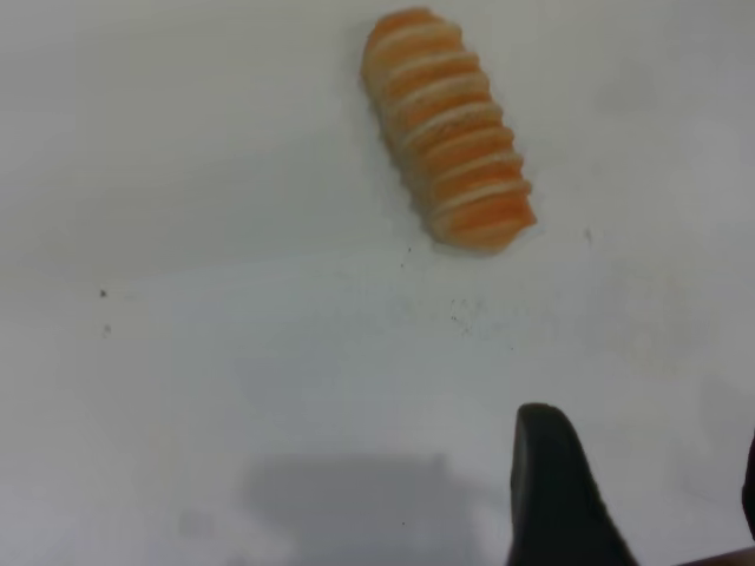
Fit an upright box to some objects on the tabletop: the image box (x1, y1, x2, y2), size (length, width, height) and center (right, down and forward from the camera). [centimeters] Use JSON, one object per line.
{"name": "orange striped bread", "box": [362, 8, 537, 251], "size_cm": [14.4, 6.1, 4.2], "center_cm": [3.7, -8.3, 40.6]}

